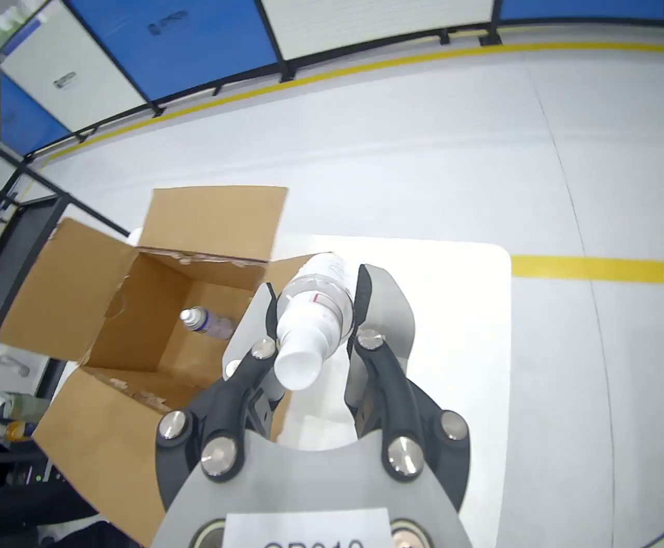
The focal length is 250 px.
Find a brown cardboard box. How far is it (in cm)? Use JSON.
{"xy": [97, 301], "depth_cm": 43.1}
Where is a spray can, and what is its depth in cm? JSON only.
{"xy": [197, 318], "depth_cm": 42.6}
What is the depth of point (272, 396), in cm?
9.1
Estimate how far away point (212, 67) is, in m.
2.001
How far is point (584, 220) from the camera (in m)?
1.004
